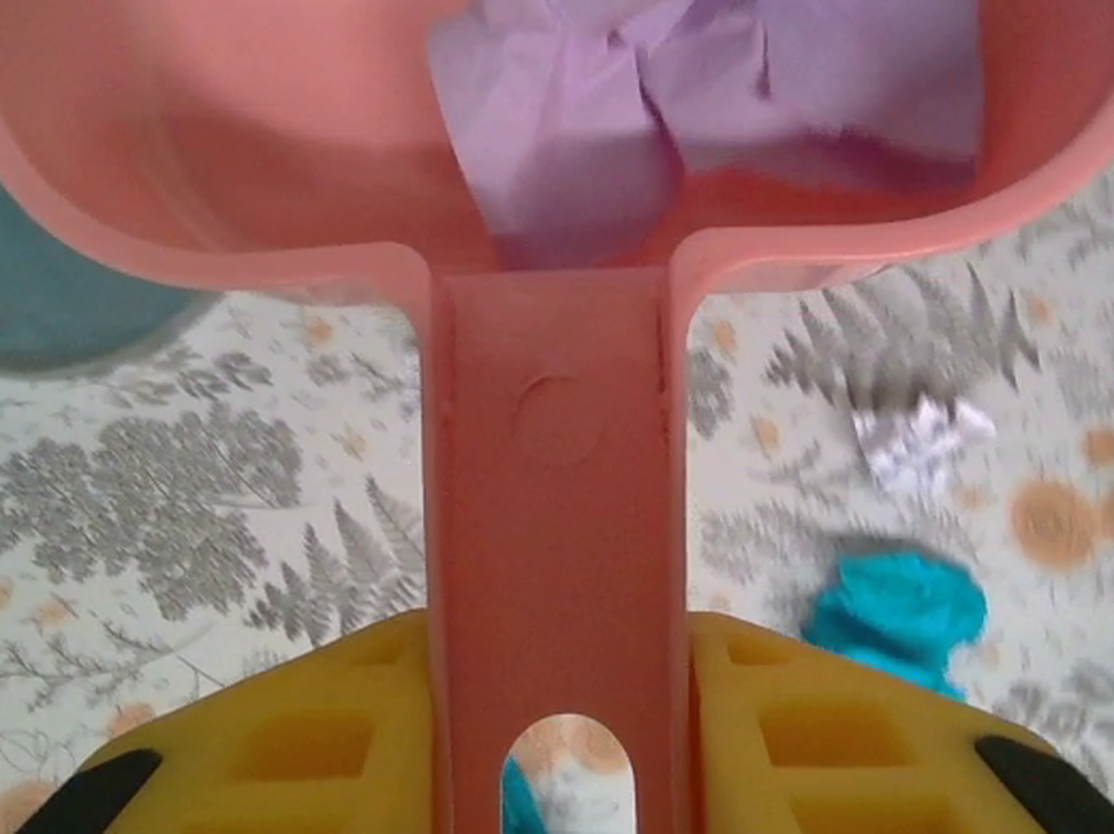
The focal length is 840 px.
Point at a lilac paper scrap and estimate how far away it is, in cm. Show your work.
Location: (715, 26)
Opposite edges: (428, 49), (978, 49)
Span in pixels = 978 − 428 = 550 px
Actual span ≈ 7.4 cm
Distance from the camera = focal length × actual span ÷ span in pixels = 840 × 7.4 ÷ 550 = 11.3 cm
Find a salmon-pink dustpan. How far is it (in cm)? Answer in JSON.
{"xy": [202, 90], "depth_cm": 11.9}
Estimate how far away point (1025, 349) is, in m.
0.46
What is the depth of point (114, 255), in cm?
7.8
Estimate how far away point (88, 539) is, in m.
0.41
